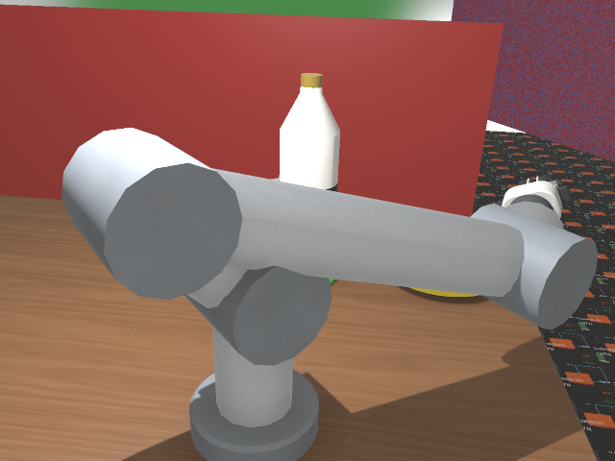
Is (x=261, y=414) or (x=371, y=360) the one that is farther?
(x=371, y=360)

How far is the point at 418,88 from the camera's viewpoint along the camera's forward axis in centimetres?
125.2

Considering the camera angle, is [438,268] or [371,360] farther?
[371,360]

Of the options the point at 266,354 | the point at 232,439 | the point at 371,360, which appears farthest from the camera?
the point at 371,360

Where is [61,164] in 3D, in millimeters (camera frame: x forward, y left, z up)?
(1449, 652, 175)

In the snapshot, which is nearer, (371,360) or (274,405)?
(274,405)

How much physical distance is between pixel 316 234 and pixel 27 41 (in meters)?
1.21

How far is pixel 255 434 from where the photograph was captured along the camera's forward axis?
1.704ft

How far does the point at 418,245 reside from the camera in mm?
482

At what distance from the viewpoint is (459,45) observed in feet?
3.95

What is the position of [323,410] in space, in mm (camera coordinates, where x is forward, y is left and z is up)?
(600, -17, -198)

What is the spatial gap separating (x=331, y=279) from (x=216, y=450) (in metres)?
0.38

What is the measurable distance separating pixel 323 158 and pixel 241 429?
1.282 ft

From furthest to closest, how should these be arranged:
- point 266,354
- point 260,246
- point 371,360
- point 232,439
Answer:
point 371,360 > point 232,439 > point 266,354 > point 260,246

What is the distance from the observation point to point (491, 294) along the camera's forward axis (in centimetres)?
55.3

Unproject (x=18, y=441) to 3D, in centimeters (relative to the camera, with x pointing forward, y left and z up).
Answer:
(54.9, 29.0, -21.2)

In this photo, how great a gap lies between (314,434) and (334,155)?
0.39 meters

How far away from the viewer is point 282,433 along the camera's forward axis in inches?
20.54

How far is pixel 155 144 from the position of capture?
401 millimetres

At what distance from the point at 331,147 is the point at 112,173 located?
1.448ft

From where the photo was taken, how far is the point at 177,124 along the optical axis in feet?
4.47

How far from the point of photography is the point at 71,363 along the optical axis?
0.66m

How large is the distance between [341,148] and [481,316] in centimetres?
66.2
